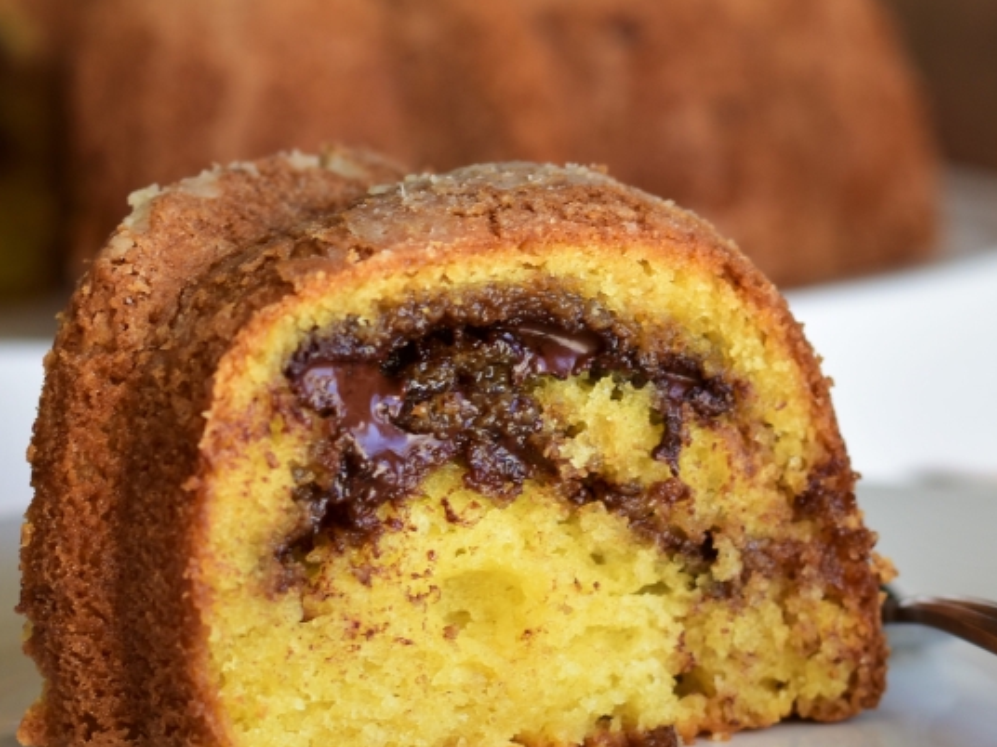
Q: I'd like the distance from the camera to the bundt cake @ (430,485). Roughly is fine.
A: about 334 mm
